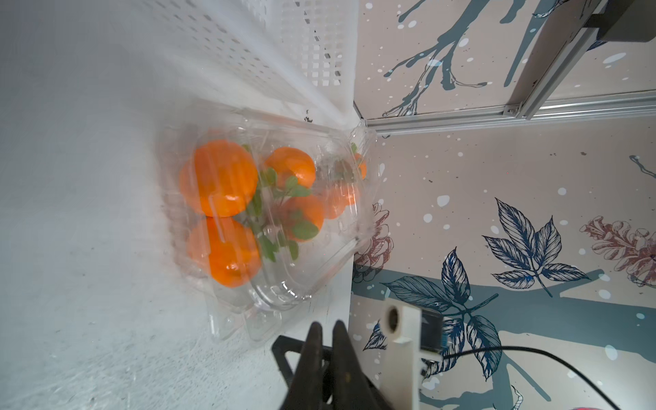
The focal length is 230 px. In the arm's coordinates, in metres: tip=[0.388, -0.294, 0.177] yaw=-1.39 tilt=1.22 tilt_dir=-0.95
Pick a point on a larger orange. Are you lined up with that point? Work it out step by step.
Larger orange: at (222, 168)
Where the gripper would land if it went straight down: (107, 275)
Gap right in the picture: about 0.049 m
Gap up in the picture: about 0.068 m
Picture right, in the arm's axes = (cos(yaw), sin(yaw)) = (cos(-1.39), sin(-1.39)) = (0.180, -0.984)
Picture up, in the arm's axes = (-sin(yaw), cos(yaw)) = (0.984, 0.180)
Move = gap right * picture right + gap up * picture up = 0.049 * (0.180, -0.984) + 0.068 * (0.984, 0.180) = (0.076, -0.036) m
Target = tip + move = (0.388, -0.294) + (0.076, -0.036) = (0.464, -0.330) m
Length of the move = sqrt(0.076^2 + (-0.036)^2) = 0.084 m
Lined up (within 0.02 m)? 0.084 >= 0.02, so no
